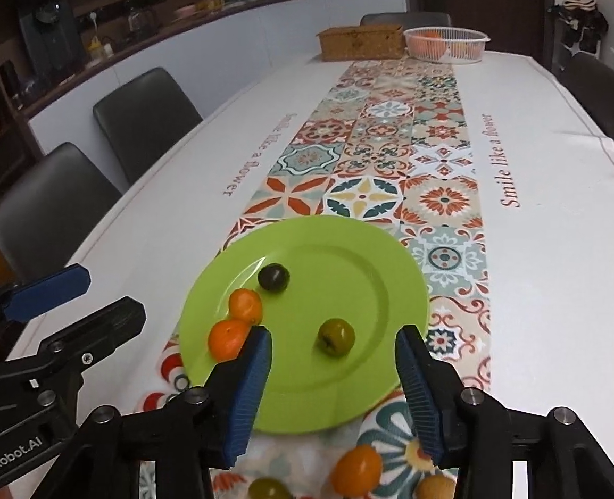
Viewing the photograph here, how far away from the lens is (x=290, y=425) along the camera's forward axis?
0.668 ft

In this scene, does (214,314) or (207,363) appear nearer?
(207,363)

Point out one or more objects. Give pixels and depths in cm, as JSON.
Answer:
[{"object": "olive-green fruit", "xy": [335, 336], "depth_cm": 23.5}, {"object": "dark plum", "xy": [274, 277], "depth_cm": 29.7}, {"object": "green plate", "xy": [360, 263], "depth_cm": 30.4}, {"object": "green fruit", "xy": [270, 495], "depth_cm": 16.7}]

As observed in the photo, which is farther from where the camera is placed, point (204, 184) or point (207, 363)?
point (204, 184)

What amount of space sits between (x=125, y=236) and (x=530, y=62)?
1161 mm

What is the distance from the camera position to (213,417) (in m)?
0.08

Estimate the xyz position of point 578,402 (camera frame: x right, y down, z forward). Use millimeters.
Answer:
(206, 121, 167)

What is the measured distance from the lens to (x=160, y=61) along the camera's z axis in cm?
108.4

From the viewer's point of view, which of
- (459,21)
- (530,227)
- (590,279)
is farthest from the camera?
(459,21)

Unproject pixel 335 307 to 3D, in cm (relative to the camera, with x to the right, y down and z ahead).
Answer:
(2.4, 5.0, 28.2)

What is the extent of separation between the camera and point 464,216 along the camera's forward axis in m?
0.33

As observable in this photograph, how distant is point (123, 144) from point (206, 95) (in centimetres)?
60.1

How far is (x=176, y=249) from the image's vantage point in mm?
400

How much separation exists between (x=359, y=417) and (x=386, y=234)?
0.17 meters

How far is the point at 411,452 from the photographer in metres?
0.19

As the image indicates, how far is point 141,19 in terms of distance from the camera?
1.20 m

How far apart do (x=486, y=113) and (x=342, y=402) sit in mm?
550

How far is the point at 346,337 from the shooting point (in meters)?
0.24
